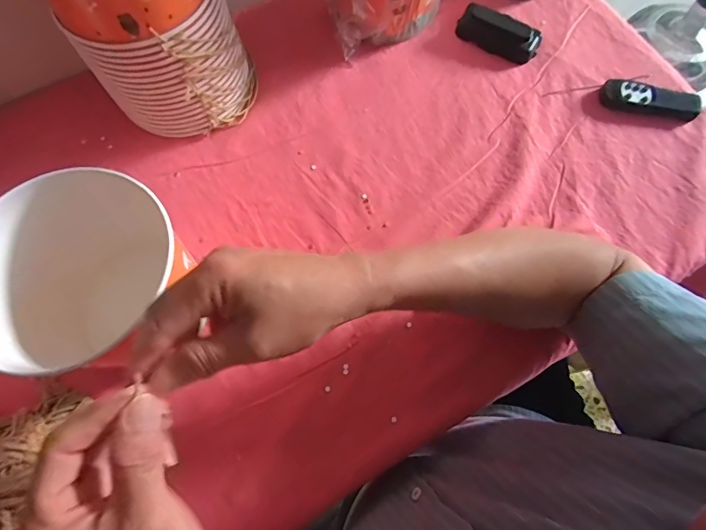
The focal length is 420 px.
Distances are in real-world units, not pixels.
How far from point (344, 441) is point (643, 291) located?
29.2cm

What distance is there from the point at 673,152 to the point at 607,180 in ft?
0.32

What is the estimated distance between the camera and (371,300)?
0.28m

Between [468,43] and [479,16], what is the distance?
0.03m

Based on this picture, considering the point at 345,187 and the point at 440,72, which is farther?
the point at 440,72

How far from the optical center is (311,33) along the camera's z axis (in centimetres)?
58.0

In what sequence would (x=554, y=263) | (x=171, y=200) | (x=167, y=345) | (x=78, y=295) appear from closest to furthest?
(x=167, y=345) < (x=554, y=263) < (x=78, y=295) < (x=171, y=200)

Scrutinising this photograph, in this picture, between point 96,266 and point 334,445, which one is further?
point 96,266

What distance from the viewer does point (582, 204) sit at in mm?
472

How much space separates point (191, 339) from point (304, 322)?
67 millimetres

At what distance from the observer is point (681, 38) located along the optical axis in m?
1.12

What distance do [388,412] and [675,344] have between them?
245 mm

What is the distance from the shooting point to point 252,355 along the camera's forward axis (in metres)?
0.25

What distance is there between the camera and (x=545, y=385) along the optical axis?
1.938ft

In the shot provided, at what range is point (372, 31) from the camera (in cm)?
52.0

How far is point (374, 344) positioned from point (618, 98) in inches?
17.14

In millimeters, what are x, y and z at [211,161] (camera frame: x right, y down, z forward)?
(-170, -124, 506)

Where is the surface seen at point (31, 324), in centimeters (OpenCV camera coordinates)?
(-29.9, 5.6, 39.9)

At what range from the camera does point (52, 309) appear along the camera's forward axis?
1.365ft

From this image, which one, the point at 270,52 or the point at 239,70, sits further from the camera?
the point at 270,52

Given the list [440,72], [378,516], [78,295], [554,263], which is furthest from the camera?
[440,72]

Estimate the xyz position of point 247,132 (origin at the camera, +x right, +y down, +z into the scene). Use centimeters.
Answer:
(-13.0, -16.3, 51.6)

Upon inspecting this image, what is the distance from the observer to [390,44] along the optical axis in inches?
21.92
